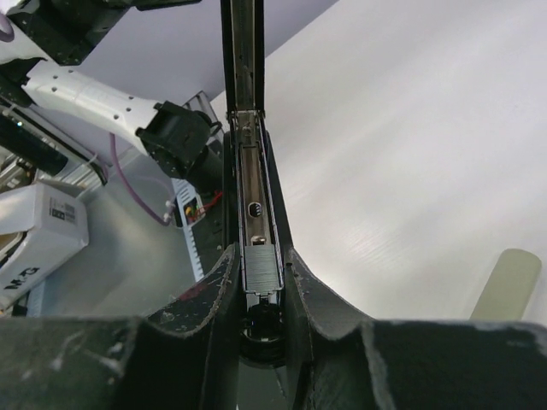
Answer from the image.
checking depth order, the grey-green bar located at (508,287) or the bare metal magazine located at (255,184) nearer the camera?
bare metal magazine
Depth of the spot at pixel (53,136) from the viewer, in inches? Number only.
27.5
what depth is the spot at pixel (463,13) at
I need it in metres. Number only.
0.480
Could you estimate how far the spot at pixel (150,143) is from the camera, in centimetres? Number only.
43.9
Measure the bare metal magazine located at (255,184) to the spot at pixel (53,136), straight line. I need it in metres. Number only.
0.724
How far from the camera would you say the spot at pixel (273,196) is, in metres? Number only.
0.152
